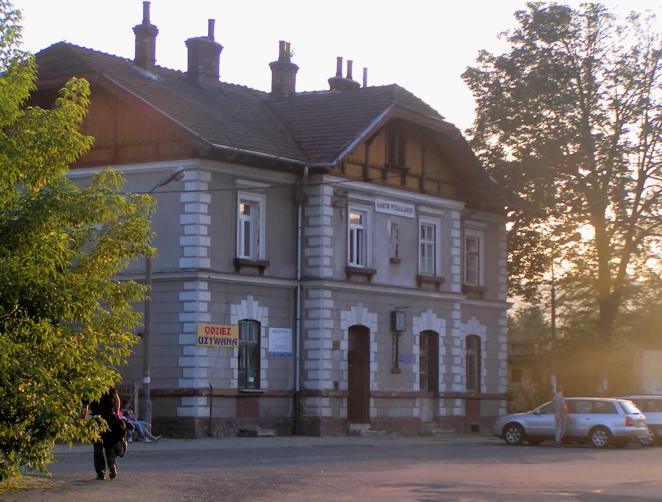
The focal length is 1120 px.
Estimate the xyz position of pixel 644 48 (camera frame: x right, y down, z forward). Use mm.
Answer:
(11881, -7683, 42531)

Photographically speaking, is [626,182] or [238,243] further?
[626,182]

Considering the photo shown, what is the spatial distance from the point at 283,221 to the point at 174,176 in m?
5.65

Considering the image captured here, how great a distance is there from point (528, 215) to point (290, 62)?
10.7 metres

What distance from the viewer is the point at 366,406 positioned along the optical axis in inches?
1282

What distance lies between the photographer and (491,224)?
132 ft

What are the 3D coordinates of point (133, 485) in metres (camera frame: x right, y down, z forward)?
(-2.84, 3.36, 16.14)

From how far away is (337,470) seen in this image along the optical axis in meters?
19.3

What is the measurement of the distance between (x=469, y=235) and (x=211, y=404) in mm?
13419

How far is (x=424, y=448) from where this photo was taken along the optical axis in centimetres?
2778

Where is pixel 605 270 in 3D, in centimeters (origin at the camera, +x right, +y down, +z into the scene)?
(1039, 75, 4256)

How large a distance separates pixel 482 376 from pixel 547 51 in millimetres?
12725

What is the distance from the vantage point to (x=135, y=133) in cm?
3023

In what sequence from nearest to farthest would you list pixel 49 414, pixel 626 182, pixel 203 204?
pixel 49 414 < pixel 203 204 < pixel 626 182

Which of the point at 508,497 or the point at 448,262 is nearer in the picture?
the point at 508,497

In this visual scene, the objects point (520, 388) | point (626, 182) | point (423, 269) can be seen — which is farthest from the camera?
point (520, 388)

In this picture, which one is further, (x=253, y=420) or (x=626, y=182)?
(x=626, y=182)

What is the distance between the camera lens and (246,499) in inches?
575

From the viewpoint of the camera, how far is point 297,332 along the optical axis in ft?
103

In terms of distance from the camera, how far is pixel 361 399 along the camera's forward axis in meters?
32.8

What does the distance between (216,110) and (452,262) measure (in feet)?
30.5

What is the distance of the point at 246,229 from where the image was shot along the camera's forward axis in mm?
30609

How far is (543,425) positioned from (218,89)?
14.5 metres
